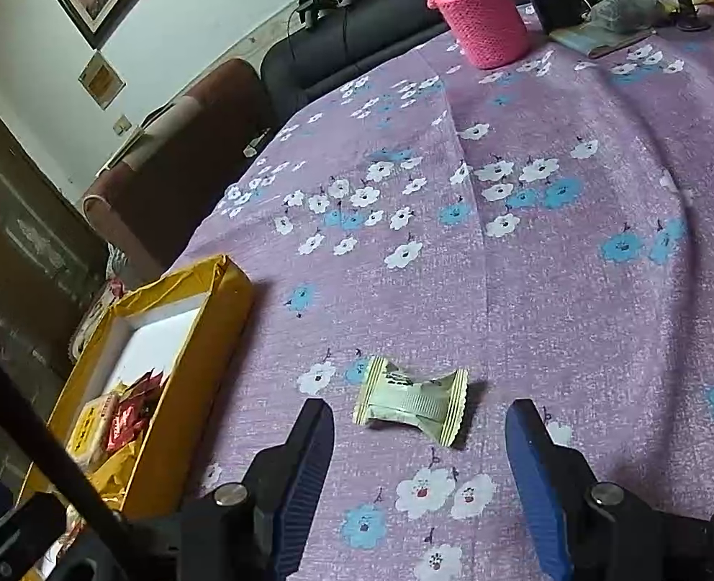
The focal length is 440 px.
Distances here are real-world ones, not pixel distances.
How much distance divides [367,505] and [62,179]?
137.14 inches

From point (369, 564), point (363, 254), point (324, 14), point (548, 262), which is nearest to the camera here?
point (369, 564)

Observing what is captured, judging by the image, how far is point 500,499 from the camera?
14.5 centimetres

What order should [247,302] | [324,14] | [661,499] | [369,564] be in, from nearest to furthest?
[661,499], [369,564], [247,302], [324,14]

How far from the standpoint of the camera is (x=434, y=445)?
0.587ft

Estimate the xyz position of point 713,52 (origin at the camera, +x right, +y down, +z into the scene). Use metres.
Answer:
(0.268, -0.190, 0.224)

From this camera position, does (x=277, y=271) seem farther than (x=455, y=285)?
Yes

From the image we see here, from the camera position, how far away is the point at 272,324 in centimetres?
32.0

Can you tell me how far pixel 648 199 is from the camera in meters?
0.183

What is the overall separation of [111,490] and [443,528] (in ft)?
0.688

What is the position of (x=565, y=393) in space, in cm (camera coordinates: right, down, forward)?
(8.1, 4.1, 15.8)

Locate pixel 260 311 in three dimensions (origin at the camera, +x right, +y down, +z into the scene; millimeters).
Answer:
(-76, 16, 343)

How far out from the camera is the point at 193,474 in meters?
0.259

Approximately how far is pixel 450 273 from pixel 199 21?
202.9cm

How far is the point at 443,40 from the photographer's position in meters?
0.573

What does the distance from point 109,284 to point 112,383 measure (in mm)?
2466

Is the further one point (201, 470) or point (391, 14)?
point (391, 14)

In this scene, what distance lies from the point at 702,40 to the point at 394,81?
1.354 ft

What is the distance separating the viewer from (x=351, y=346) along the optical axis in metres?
0.254

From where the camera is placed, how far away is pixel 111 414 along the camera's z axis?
317 mm

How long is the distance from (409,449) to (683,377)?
0.387 ft

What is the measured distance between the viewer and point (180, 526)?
0.067m

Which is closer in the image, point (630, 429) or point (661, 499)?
point (661, 499)
